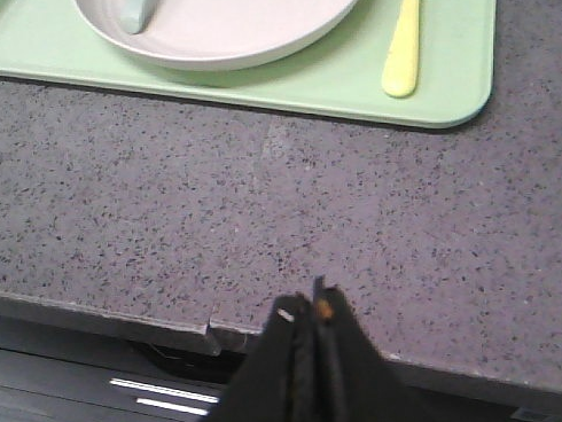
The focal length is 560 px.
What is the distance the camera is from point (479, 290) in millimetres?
292

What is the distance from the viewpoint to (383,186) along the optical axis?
0.331m

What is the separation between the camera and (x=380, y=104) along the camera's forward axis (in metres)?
0.360

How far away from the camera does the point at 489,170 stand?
1.080 feet

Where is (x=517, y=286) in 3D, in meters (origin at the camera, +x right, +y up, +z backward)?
(0.122, -0.039, -0.291)

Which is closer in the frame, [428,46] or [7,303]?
[7,303]

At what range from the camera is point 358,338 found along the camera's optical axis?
9.3 centimetres

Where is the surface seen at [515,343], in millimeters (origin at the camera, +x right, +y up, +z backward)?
(114, -64, -277)

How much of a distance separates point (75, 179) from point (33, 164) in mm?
32

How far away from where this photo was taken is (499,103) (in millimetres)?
355

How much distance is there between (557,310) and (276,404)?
25.0 centimetres

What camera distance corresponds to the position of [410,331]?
0.934 ft

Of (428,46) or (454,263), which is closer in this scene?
(454,263)

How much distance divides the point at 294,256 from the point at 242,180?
0.201 feet

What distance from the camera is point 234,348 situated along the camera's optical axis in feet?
1.034

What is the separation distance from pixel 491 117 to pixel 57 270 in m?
0.273

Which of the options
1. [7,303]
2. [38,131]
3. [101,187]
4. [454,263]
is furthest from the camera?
[38,131]

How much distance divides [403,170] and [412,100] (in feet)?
0.176

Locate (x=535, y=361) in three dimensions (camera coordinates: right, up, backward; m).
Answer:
(0.121, -0.072, -0.271)

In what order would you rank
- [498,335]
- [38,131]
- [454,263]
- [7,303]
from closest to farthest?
[498,335] < [454,263] < [7,303] < [38,131]

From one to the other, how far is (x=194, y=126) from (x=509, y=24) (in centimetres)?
23.2

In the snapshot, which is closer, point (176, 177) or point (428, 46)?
point (176, 177)

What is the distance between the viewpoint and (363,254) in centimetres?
31.0
